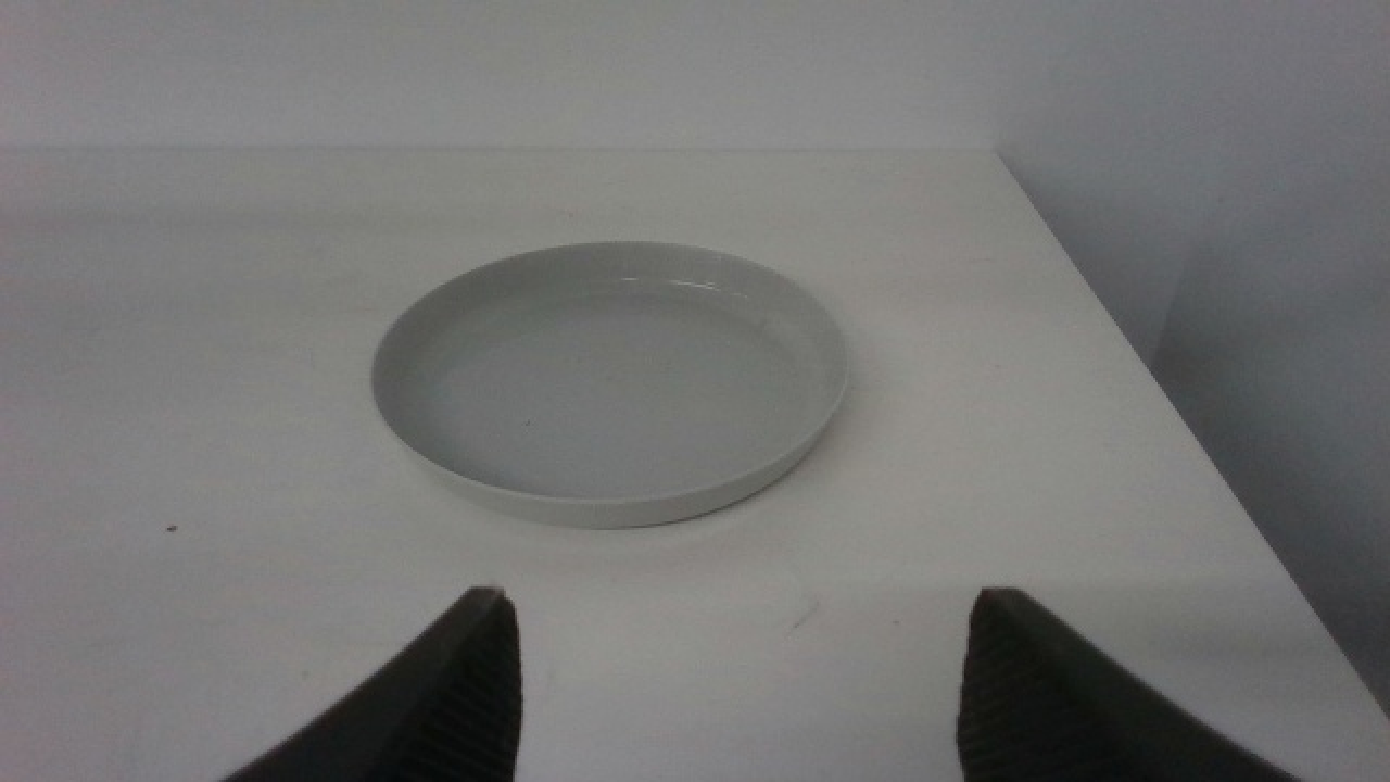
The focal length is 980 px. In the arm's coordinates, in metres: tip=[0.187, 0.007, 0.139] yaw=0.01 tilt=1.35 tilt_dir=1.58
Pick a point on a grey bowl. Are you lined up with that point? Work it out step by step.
Grey bowl: at (613, 374)
Where the gripper would land if it went straight down: below the picture
Gap right in the picture ~ -0.043 m
Gap up in the picture ~ 0.266 m
Picture right, in the arm's axes = (cos(yaw), sin(yaw)) = (cos(0.01), sin(0.01)) = (1.000, 0.010)
Picture up, in the arm's axes = (-sin(yaw), cos(yaw)) = (-0.010, 1.000)
Move = gap right * picture right + gap up * picture up = -0.043 * (1.000, 0.010) + 0.266 * (-0.010, 1.000) = (-0.046, 0.266) m
New position = tip + move = (0.187, 0.007) + (-0.046, 0.266) = (0.141, 0.273) m
Length of the move = sqrt((-0.046)**2 + 0.266**2) = 0.270 m
Lined up (within 0.02 m)? 0.270 >= 0.02, so no
